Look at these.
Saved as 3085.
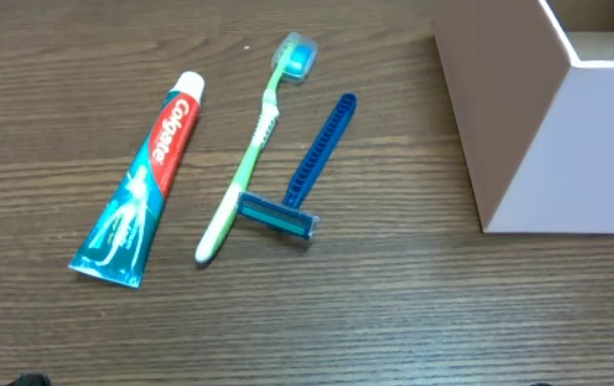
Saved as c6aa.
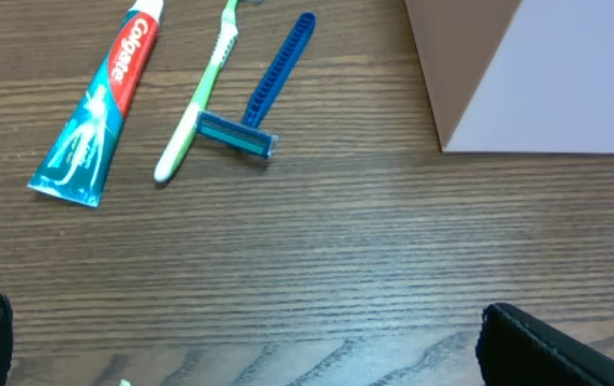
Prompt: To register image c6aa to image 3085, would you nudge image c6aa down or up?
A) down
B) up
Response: A

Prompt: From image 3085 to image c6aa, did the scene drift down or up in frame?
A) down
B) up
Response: B

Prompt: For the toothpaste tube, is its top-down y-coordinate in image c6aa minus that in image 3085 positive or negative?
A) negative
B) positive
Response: A

